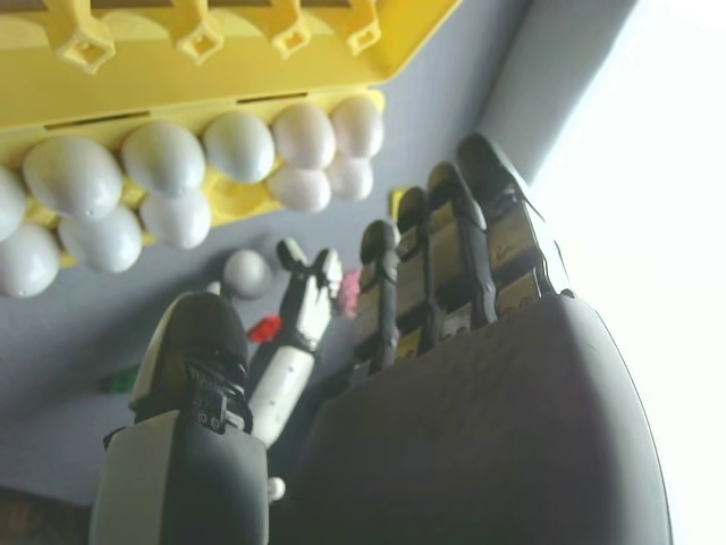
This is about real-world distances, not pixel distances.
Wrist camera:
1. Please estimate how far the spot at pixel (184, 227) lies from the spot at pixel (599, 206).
Approximately 37.6 centimetres.
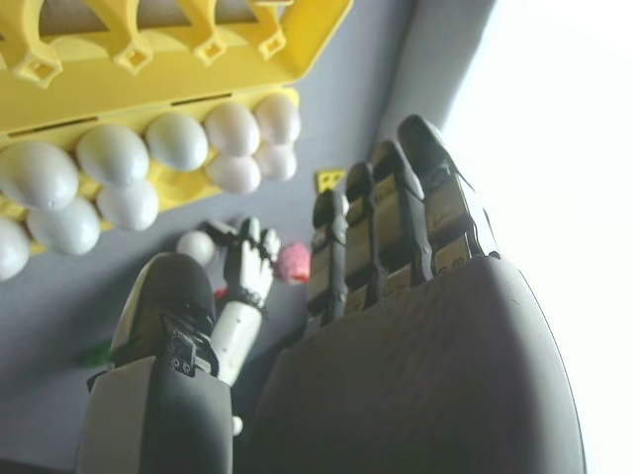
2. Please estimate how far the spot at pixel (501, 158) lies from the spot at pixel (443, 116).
Approximately 8.4 centimetres.
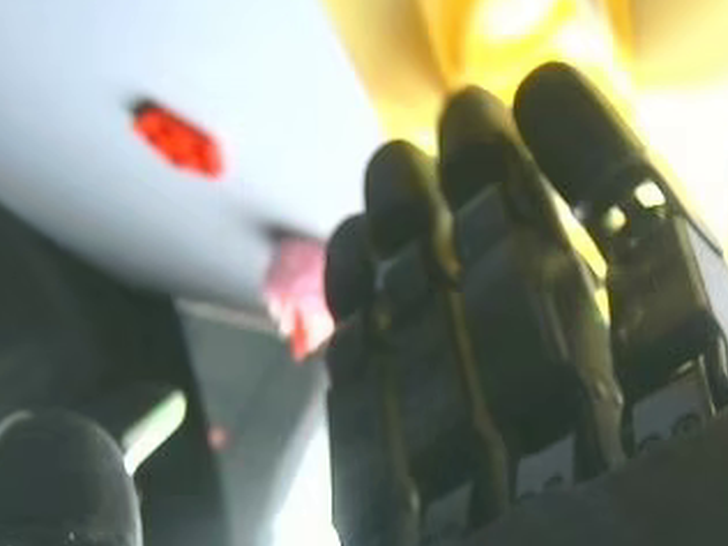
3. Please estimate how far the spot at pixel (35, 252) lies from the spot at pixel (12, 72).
Approximately 32.2 centimetres.
